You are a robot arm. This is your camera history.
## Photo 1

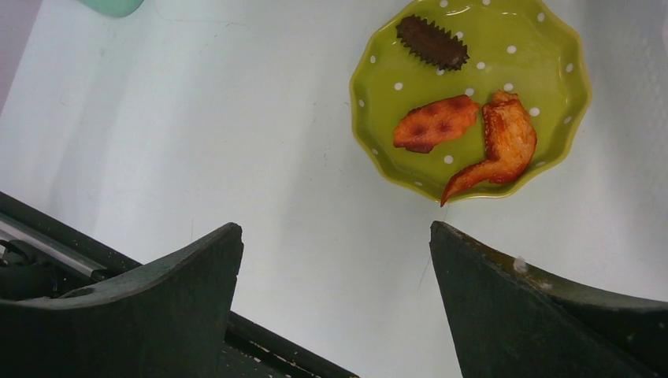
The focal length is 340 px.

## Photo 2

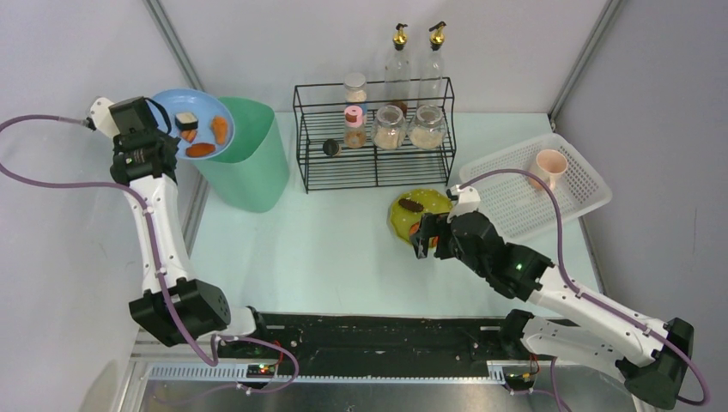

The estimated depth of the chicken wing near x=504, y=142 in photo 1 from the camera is 26.9 cm.
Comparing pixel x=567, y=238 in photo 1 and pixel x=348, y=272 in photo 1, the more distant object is pixel x=348, y=272 in photo 1.
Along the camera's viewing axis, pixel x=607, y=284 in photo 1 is 25.9 cm out.
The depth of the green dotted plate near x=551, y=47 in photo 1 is 28.0 cm.
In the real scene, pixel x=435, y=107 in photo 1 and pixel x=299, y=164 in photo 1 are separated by 14.5 cm, point to point.
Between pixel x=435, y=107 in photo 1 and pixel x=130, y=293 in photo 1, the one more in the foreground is pixel x=130, y=293 in photo 1.
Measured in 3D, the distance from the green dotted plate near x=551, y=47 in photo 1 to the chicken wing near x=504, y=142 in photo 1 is 9.4 cm.
